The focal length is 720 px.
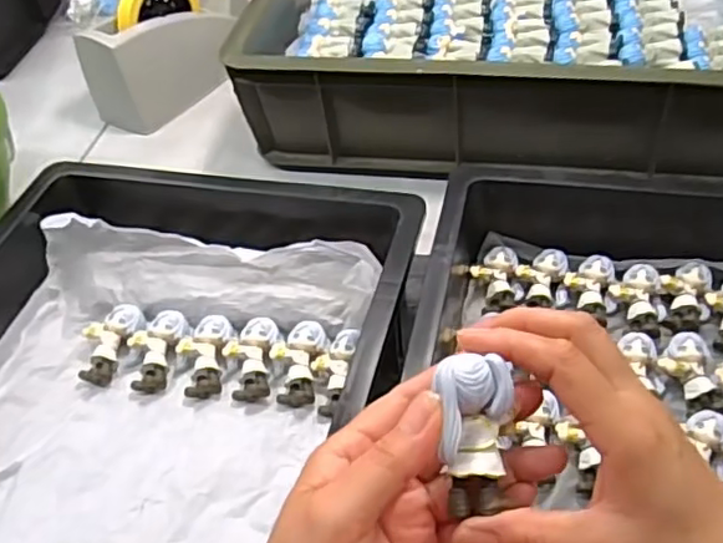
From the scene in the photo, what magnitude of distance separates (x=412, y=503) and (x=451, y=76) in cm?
38.3

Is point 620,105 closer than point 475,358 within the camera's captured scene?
No

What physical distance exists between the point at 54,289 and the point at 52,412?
3.92 inches

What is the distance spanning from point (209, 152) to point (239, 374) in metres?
0.272

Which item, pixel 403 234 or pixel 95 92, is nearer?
pixel 403 234

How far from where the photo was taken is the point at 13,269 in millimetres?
534

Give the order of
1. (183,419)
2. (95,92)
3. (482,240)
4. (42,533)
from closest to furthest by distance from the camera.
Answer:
(42,533) → (183,419) → (482,240) → (95,92)

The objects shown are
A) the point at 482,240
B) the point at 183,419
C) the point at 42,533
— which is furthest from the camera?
the point at 482,240

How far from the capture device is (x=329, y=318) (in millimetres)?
518

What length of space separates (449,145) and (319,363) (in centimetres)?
23.2

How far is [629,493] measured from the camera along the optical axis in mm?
252

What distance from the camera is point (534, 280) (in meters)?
0.526

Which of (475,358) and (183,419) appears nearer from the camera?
(475,358)

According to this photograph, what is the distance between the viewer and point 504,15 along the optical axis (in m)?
0.676

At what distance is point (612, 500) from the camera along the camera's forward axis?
254 mm

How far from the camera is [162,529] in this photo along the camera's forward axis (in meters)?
0.440

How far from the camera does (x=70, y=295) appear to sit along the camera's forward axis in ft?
1.861

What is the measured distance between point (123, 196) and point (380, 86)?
22.3cm

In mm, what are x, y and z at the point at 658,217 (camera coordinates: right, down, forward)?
(237, -43, 547)

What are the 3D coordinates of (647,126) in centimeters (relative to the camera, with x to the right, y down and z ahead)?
(23.6, -11.9, 56.7)

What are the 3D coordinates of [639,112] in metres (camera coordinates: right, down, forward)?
(0.227, -0.129, 0.563)

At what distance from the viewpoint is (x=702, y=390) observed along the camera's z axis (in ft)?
1.466

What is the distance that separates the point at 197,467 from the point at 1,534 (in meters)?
0.117
